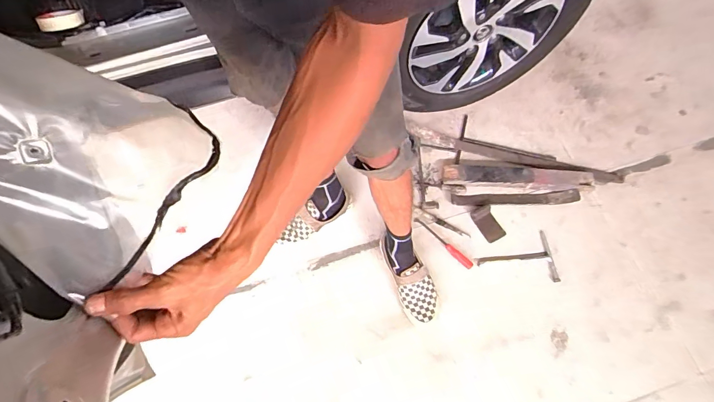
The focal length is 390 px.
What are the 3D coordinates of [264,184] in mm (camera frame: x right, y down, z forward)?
(-86, -16, 364)

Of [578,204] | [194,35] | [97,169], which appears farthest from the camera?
[578,204]

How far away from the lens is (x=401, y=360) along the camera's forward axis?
100.4 cm

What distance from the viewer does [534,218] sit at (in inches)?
44.92

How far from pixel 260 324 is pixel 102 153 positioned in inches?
33.03

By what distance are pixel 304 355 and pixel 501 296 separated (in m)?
0.548

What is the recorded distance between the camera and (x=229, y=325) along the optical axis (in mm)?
1055

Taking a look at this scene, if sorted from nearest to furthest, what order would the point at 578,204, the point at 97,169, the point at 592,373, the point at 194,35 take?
the point at 97,169
the point at 194,35
the point at 592,373
the point at 578,204

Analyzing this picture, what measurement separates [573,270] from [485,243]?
0.780 ft

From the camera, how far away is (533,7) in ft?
3.302

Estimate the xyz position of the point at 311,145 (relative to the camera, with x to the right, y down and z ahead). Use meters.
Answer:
(-0.040, -0.049, 0.344)

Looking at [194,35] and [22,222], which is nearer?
[22,222]

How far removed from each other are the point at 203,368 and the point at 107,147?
2.807 feet

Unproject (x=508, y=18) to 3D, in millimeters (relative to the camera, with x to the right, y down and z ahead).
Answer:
(390, -467, 1010)

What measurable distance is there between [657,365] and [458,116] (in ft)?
2.826

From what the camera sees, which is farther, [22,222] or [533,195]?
[533,195]

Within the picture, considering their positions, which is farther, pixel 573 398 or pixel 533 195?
pixel 533 195

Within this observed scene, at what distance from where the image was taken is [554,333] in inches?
40.14

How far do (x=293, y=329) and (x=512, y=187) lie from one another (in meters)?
0.748

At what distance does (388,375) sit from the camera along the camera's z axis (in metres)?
0.986

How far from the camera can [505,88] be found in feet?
4.209

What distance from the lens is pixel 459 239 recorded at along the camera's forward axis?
112.8cm

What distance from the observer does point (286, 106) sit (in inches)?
14.12
